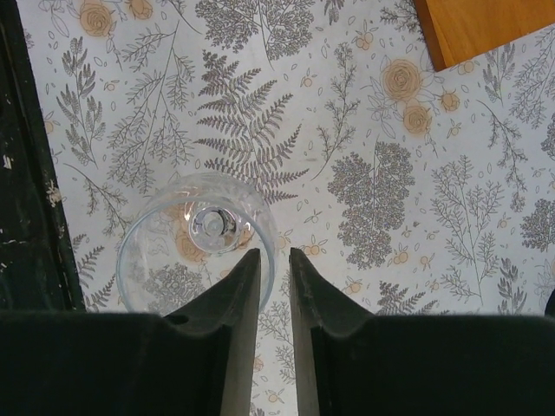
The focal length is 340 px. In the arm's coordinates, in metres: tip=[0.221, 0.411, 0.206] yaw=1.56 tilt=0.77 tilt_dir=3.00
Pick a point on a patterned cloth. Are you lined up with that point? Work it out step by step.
Patterned cloth: at (408, 175)
Where the gripper would land if lowered straight down: (253, 211)
Error right in the image ≈ 0.157 m
Error up in the image ≈ 0.035 m
Image right, in the arm's axes = (cos(yaw), sin(yaw)) = (cos(1.56), sin(1.56)) = (0.011, 1.000)
Image up, in the arm's axes = (-sin(yaw), cos(yaw)) = (-1.000, 0.011)
Move = error right * image right + error up * image up = 0.157 * (0.011, 1.000) + 0.035 * (-1.000, 0.011) = (-0.033, 0.157) m
Target = tip + move = (0.221, 0.411) + (-0.033, 0.157) = (0.188, 0.568) m
Length of the move = sqrt((-0.033)^2 + 0.157^2) = 0.160 m
Lined up (within 0.02 m)? 0.160 >= 0.02, so no
